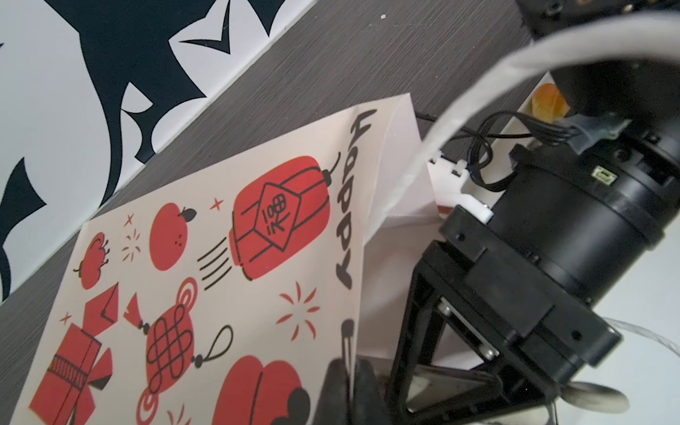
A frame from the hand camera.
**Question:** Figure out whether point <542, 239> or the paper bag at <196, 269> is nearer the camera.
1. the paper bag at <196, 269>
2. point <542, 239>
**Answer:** 2.

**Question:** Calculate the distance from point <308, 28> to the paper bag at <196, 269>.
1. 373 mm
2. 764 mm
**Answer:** 1.

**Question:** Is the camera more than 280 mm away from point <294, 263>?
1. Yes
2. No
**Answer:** 2.

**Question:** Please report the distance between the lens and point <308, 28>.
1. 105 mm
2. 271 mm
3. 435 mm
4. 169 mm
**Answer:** 3.

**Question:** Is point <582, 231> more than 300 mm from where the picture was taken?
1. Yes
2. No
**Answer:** 2.

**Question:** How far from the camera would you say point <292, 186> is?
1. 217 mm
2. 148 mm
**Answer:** 2.

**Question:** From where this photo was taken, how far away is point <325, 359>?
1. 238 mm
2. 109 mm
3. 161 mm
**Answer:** 2.

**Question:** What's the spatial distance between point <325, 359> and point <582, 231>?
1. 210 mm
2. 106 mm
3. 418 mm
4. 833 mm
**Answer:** 2.

